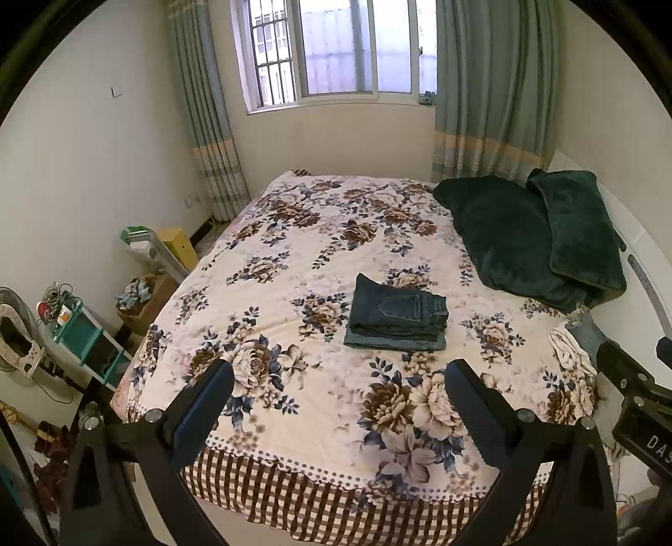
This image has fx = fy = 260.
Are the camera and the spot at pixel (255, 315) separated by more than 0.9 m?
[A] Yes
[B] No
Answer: [B]
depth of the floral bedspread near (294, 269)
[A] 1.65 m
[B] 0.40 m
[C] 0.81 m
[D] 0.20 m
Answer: [C]
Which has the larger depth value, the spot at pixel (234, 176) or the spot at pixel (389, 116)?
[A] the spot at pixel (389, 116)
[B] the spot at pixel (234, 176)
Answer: [B]
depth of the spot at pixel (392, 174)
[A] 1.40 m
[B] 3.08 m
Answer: [A]
